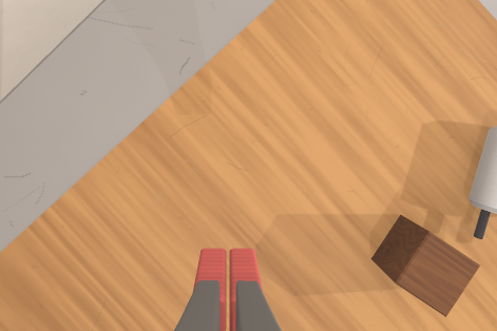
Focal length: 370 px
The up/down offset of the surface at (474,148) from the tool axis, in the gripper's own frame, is one inch up.
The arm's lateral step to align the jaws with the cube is four inches to the right.
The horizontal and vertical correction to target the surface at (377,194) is three inches to the right and zero inches up.
